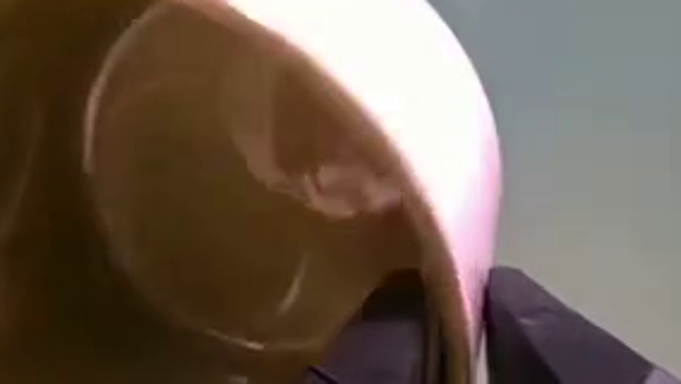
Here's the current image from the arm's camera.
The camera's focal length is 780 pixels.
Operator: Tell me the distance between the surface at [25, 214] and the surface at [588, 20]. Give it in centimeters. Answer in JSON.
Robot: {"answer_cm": 13.6}
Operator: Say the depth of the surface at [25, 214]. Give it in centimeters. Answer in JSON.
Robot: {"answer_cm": 13.4}
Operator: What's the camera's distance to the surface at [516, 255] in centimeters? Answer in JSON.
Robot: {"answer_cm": 20.4}
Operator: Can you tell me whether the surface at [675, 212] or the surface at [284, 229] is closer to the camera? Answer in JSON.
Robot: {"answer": "surface at [284, 229]"}
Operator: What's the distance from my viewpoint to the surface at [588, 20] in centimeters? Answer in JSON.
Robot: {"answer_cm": 19.0}
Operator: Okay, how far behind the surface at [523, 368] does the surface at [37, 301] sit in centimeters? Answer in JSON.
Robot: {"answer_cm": 5.4}
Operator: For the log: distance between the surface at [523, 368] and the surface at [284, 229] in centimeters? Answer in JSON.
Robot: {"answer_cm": 6.7}
